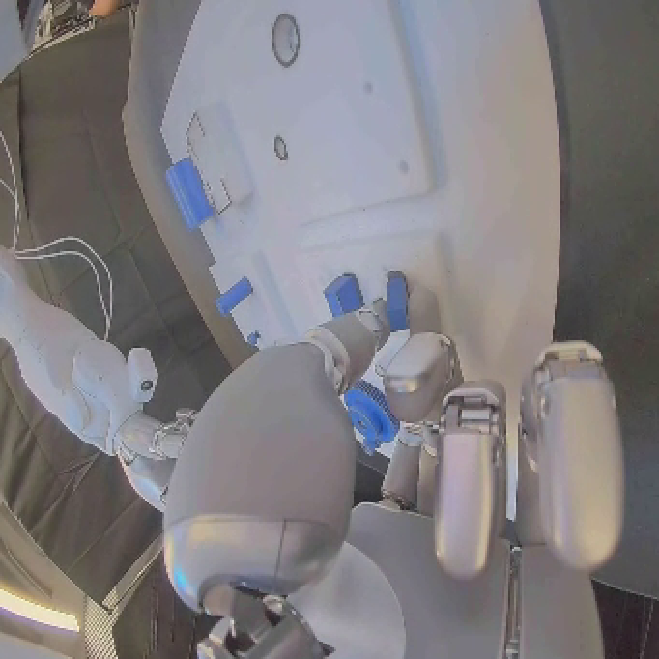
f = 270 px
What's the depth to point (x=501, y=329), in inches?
4.2 in.
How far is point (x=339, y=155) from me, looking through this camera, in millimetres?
120 mm.
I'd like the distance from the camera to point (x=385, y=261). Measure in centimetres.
13.5 cm.
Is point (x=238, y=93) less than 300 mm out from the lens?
Yes.
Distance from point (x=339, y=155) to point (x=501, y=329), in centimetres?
10.4 cm.
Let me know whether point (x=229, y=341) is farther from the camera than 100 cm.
No.
